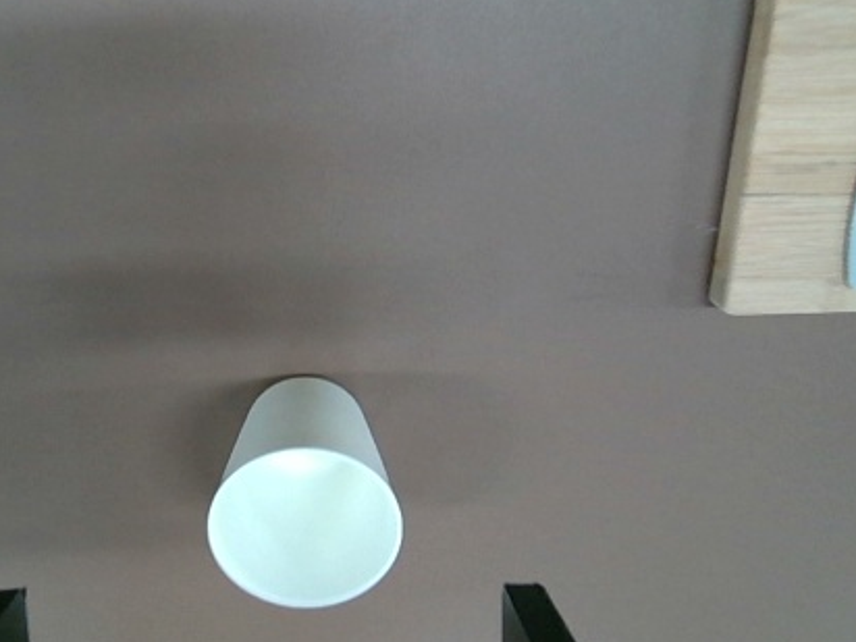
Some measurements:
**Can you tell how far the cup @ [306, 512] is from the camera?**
35.9 cm

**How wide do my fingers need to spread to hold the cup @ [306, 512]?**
7.4 cm

